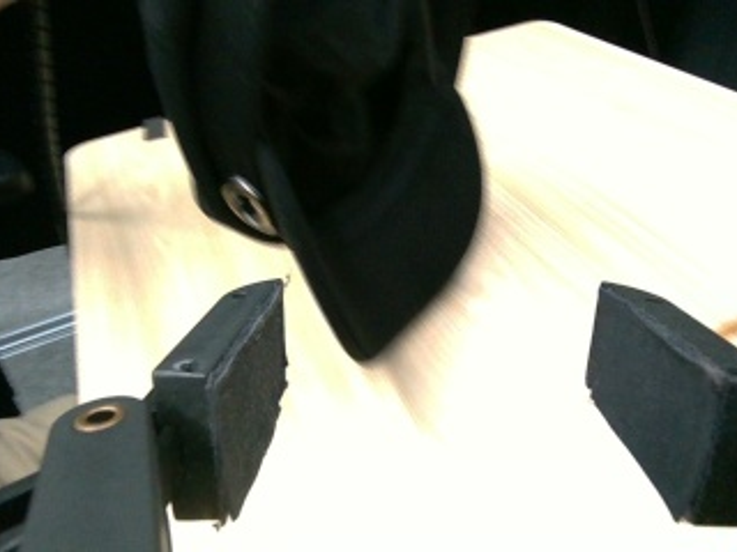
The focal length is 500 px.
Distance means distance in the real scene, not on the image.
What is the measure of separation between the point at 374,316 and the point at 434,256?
5.2 centimetres

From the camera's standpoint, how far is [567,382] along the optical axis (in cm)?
25.8

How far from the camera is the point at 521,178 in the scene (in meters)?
0.393

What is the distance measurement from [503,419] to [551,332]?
65mm

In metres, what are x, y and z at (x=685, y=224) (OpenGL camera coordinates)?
(0.219, 0.036, -0.335)

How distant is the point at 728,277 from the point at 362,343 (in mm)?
232

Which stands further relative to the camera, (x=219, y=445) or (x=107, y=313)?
(x=107, y=313)

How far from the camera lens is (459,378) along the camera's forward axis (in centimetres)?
26.8

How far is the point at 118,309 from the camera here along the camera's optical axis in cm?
33.2

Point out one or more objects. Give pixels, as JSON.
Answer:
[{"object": "metal snap", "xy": [245, 201]}]

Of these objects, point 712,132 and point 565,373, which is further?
point 712,132

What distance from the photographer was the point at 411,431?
0.248 m

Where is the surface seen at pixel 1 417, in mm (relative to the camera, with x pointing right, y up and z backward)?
(-366, -141, -511)

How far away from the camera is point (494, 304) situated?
302mm

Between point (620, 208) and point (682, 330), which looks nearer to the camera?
point (682, 330)

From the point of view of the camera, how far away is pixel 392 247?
25.9 centimetres

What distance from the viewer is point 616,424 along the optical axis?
0.091 m

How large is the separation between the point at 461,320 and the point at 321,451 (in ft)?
0.363
